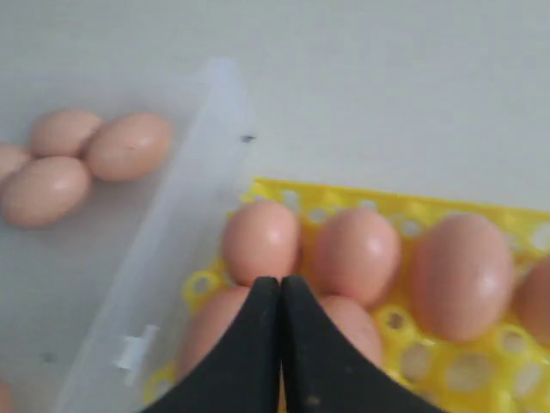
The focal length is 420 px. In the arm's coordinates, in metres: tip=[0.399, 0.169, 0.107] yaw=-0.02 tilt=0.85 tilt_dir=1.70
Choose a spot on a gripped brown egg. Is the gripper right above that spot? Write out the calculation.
Gripped brown egg: at (260, 238)
Where the gripper would land: (309, 359)
Error right in the picture ~ -0.017 m
Error up in the picture ~ 0.046 m
Picture right, in the arm's axes = (cos(yaw), sin(yaw)) = (cos(-0.02), sin(-0.02)) = (1.000, -0.020)
Picture up, in the arm's axes = (-sin(yaw), cos(yaw)) = (0.020, 1.000)
Move = error right * picture right + error up * picture up = -0.017 * (1.000, -0.020) + 0.046 * (0.020, 1.000) = (-0.016, 0.046) m
Goal = tip + move = (0.399, 0.169) + (-0.016, 0.046) = (0.383, 0.215) m
Length of the move = sqrt((-0.016)**2 + 0.046**2) = 0.049 m
Lined up (within 0.02 m)? 0.049 >= 0.02, so no
